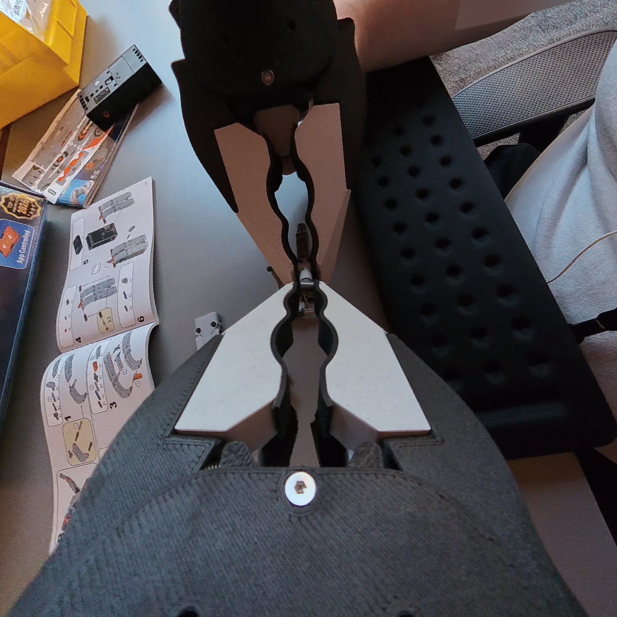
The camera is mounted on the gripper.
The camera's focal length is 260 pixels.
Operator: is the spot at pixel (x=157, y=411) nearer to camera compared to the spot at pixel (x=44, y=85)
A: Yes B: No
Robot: A
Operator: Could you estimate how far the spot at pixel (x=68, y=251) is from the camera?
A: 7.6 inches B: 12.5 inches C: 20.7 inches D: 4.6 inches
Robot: B
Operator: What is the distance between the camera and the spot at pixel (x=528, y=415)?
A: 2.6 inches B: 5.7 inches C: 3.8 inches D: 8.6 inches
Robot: B
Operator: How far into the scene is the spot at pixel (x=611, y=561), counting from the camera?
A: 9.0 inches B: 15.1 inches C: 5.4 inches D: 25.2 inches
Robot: C
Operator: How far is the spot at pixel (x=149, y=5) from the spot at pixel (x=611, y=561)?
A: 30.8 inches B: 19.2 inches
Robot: A
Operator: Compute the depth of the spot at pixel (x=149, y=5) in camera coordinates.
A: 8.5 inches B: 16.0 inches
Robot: B
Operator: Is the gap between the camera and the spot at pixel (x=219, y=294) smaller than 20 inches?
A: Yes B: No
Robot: A
